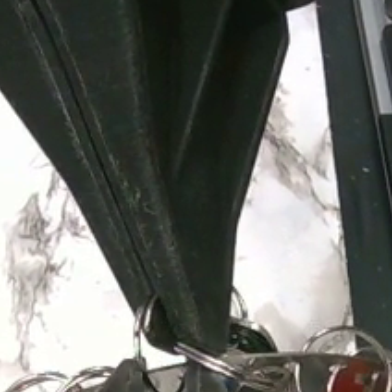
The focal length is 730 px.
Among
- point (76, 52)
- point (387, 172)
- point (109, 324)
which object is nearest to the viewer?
point (76, 52)

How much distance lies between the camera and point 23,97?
0.138 metres

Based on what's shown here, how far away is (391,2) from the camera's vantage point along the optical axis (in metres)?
0.444

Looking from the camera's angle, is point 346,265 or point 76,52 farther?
point 346,265

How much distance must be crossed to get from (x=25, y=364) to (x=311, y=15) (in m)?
0.364

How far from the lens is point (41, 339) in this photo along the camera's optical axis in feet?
1.420

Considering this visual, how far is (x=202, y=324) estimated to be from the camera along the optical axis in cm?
14.5

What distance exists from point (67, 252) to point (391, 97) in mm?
260

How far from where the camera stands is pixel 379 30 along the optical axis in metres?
0.593

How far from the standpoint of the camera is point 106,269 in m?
0.462

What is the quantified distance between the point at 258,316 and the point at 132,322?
7.6cm

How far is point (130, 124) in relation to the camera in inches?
5.28

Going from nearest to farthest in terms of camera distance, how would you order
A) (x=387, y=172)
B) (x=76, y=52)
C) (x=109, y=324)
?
(x=76, y=52) → (x=109, y=324) → (x=387, y=172)

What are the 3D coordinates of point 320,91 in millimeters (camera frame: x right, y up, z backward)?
(93, 76, -551)

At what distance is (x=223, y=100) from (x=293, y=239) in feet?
1.024

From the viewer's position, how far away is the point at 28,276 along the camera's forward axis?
0.463 m

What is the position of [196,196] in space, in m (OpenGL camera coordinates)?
(0.000, 0.000, -0.150)

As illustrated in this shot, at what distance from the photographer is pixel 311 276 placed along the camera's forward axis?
1.473 ft

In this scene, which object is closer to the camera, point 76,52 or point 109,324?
point 76,52

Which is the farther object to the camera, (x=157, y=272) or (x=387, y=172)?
(x=387, y=172)

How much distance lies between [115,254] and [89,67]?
0.036 m

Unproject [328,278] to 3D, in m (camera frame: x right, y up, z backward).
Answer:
(0.082, -0.052, -0.447)

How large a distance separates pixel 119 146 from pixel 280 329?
0.310 metres
